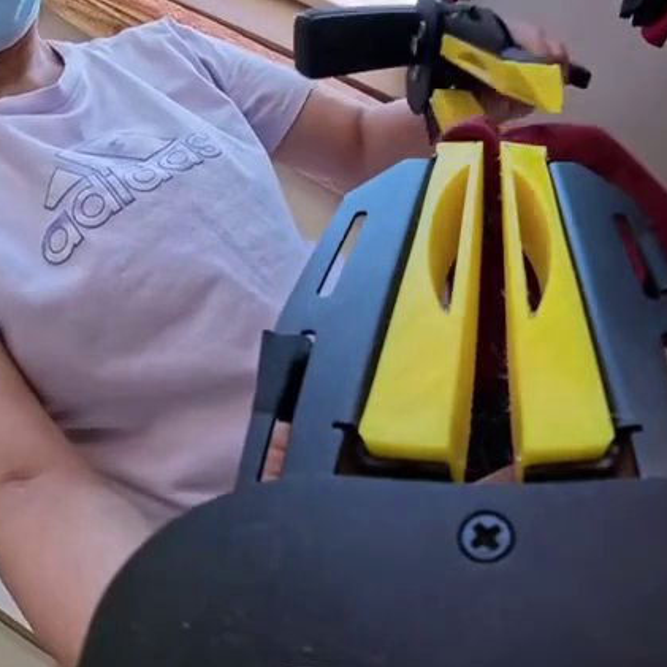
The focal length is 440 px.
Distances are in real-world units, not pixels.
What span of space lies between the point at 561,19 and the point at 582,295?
1.02m

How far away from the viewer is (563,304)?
0.235 feet

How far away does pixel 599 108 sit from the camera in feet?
2.95

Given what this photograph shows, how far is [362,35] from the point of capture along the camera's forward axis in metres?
0.23

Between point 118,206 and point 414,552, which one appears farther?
point 118,206

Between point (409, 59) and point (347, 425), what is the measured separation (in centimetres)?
25.5

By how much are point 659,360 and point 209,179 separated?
33.7cm

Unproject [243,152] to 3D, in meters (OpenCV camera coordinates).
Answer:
(-0.086, -0.149, 0.372)

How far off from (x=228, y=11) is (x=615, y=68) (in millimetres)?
1343

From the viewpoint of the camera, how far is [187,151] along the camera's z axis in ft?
1.10

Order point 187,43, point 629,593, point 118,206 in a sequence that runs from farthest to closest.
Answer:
point 187,43
point 118,206
point 629,593

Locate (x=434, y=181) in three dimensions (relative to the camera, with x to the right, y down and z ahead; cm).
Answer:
(2.3, -3.5, 9.8)

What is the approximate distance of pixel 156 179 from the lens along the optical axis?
0.31 m

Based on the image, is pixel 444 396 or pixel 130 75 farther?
pixel 130 75

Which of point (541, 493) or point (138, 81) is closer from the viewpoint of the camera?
point (541, 493)

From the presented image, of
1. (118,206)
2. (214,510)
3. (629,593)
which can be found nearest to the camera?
(629,593)

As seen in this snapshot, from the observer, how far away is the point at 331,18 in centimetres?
22.1

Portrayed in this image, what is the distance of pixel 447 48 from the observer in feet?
0.68

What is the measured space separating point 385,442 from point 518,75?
0.588 feet

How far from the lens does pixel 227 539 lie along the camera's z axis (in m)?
0.06

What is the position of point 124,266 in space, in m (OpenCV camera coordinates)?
(-0.140, -0.035, 0.288)

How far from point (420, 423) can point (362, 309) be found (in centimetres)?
2.4

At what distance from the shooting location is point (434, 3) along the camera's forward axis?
211mm
